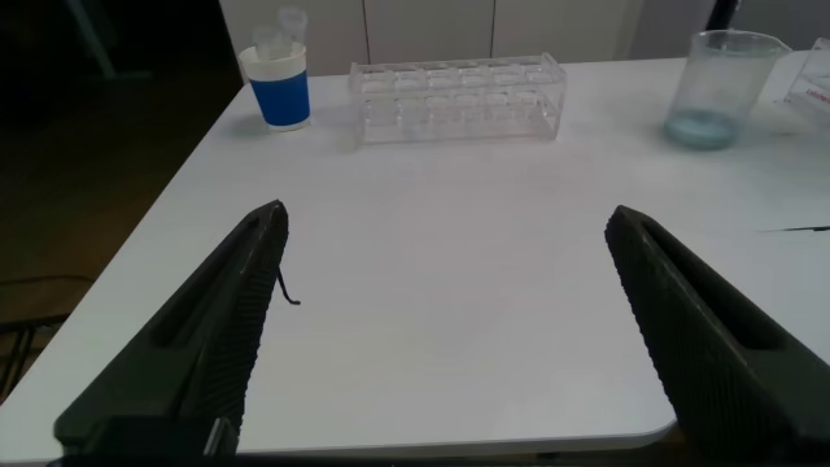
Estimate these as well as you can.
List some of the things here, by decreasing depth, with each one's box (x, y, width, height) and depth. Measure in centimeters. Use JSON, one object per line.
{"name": "blue and white cup", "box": [239, 43, 71, 88], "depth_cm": 49.3}
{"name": "clear plastic container", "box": [349, 54, 216, 90], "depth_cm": 47.2}
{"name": "clear beaker", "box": [664, 30, 127, 119], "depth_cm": 40.5}

